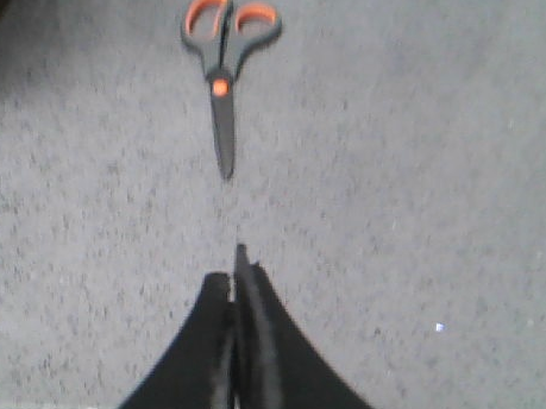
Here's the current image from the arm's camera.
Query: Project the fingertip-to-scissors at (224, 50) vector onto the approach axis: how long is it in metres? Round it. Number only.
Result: 0.34
